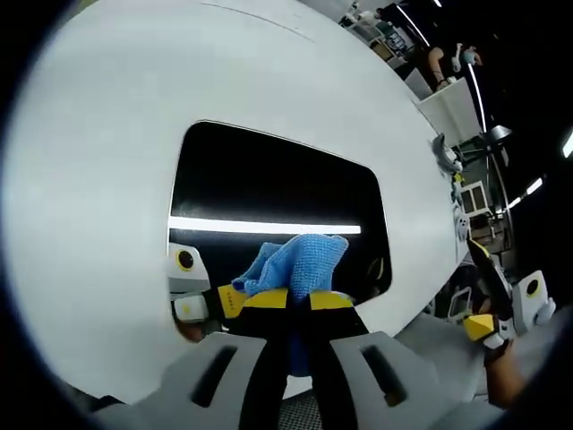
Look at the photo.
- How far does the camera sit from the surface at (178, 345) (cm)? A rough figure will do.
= 9
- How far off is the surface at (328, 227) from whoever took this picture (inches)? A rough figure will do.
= 7
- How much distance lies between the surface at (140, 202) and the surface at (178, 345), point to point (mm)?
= 98
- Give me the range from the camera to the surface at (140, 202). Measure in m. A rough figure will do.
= 0.10
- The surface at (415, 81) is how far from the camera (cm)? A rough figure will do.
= 98
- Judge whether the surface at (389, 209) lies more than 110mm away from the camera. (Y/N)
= Y
